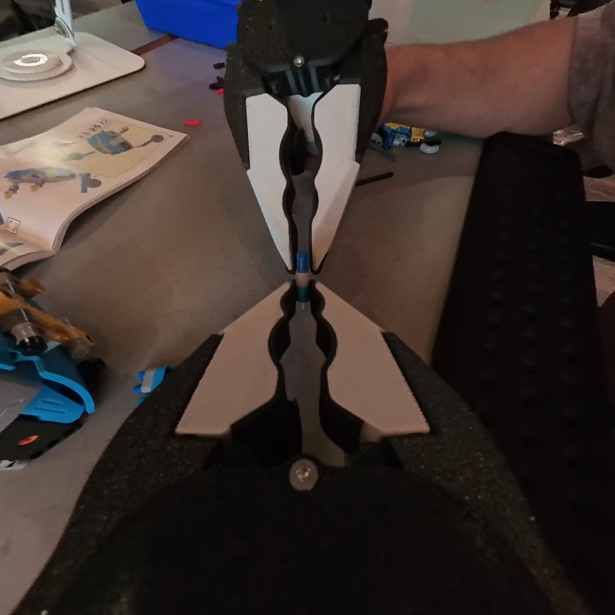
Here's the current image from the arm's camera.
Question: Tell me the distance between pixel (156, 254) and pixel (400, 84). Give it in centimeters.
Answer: That's roughly 26.6cm.

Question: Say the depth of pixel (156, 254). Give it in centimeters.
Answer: The depth is 21.1cm.

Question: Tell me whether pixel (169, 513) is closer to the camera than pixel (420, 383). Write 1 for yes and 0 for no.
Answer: 1

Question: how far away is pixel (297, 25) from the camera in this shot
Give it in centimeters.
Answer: Its depth is about 13.8cm.

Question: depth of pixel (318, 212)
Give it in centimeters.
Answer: Roughly 14.6cm.

